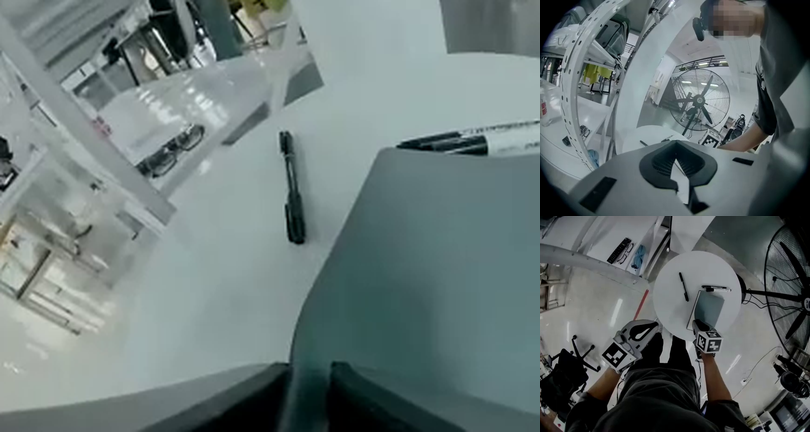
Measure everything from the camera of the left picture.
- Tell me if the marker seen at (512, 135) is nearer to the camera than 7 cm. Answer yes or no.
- No.
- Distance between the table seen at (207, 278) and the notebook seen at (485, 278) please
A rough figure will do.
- About 19 cm.
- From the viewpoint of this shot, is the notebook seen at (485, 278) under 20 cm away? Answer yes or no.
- Yes.
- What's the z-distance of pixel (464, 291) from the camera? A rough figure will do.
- About 11 cm.
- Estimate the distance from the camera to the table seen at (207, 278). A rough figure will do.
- About 22 cm.
